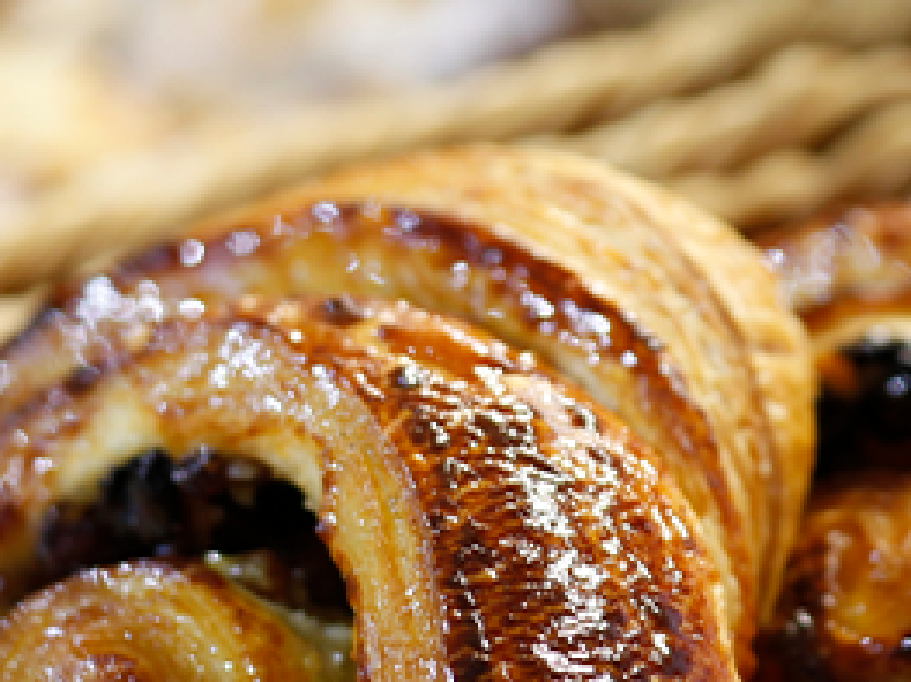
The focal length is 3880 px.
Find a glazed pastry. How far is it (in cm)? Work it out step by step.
Position in the image: (528, 292)
Opposite edges: (71, 292), (805, 375)
Size in the image = sqrt((805 - 71)^2 + (375 - 292)^2) = 739 px
True size: about 8.3 cm
Distance = focal length * true size / size in the image = 3880 * 8.3 / 739 = 43.6 cm
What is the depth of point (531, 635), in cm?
39.0
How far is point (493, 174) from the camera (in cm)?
45.1
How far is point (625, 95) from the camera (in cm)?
53.9
